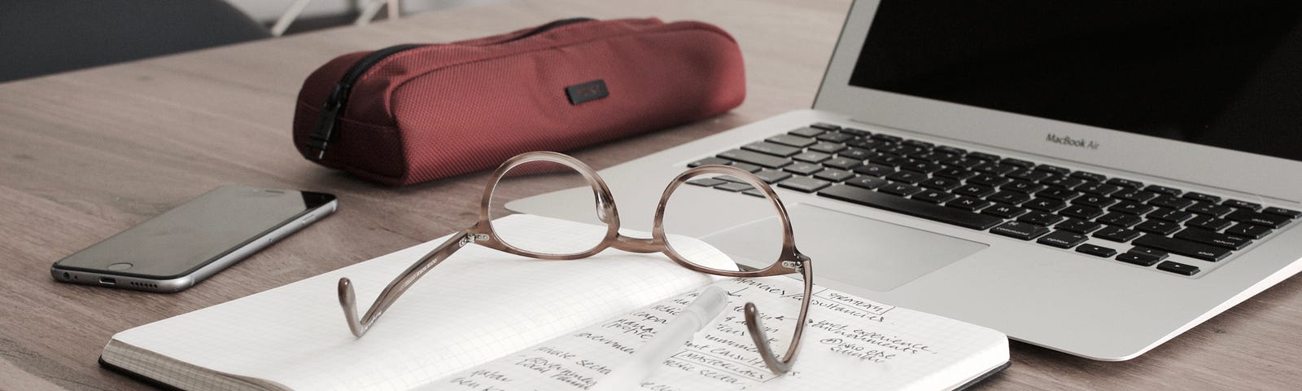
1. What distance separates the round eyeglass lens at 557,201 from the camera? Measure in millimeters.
About 690 millimeters.
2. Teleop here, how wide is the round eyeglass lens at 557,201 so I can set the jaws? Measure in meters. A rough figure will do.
Around 0.05 meters across.
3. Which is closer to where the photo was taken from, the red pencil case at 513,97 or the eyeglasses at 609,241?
Looks like the eyeglasses.
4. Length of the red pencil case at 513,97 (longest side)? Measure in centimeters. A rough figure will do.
close to 19 centimeters
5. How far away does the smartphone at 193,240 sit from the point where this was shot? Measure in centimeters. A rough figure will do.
Around 64 centimeters.
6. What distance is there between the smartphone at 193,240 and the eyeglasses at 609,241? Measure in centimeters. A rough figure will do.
I'd say 16 centimeters.
